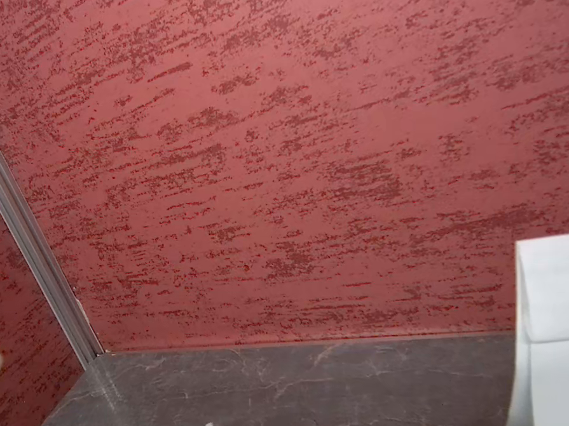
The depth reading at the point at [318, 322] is 626mm.
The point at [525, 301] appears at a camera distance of 195mm.
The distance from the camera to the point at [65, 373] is 711mm.
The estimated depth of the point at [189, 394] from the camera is 574mm.
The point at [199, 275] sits 641mm from the camera.
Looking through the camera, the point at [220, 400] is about 549mm away.
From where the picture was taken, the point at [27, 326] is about 654mm away.
